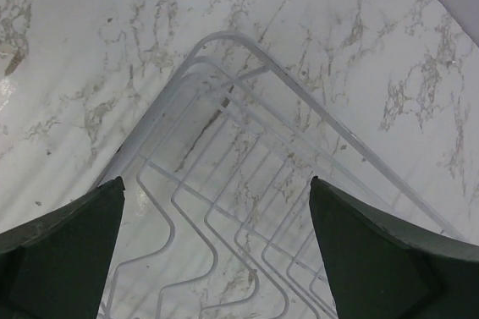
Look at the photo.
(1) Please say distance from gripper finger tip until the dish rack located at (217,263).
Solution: 15.8 centimetres.
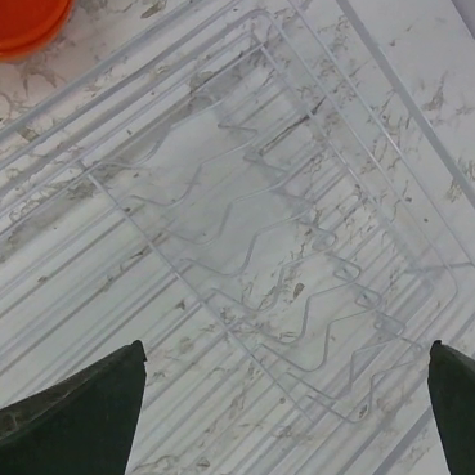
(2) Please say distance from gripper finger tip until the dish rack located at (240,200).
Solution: 28.4 centimetres.
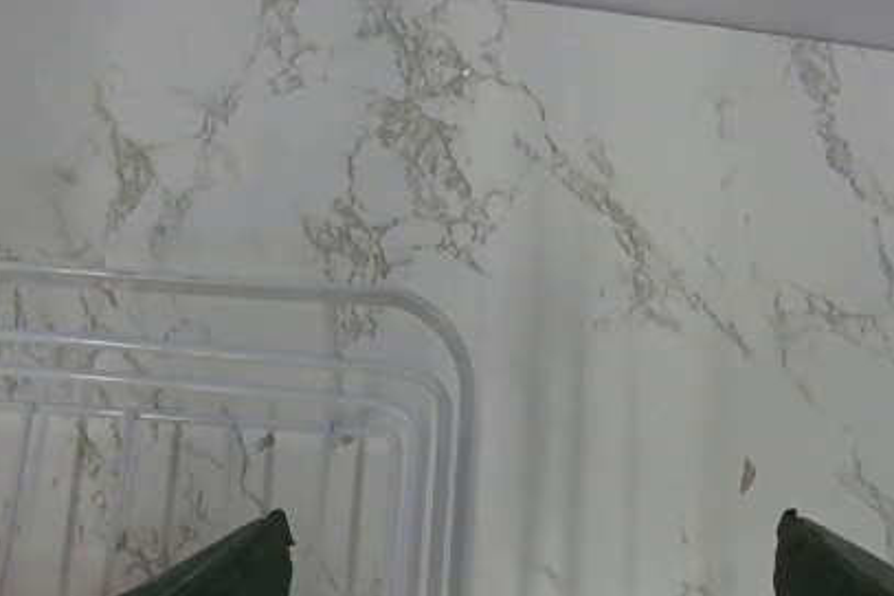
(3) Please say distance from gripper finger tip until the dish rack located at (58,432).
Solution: 20.3 centimetres.
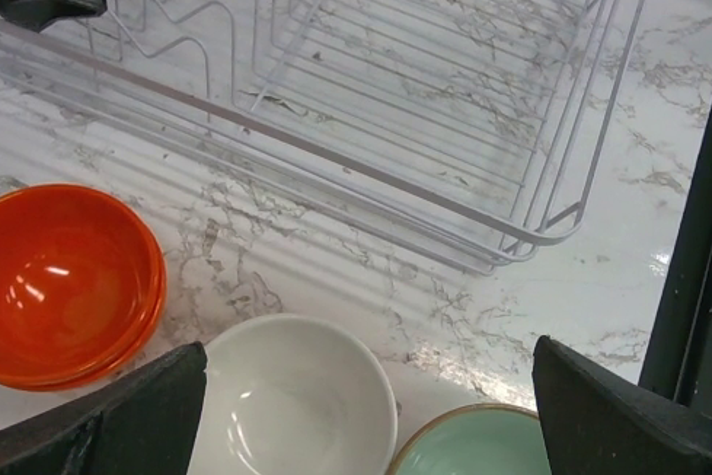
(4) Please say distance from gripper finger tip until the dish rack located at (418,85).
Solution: 33.7 centimetres.
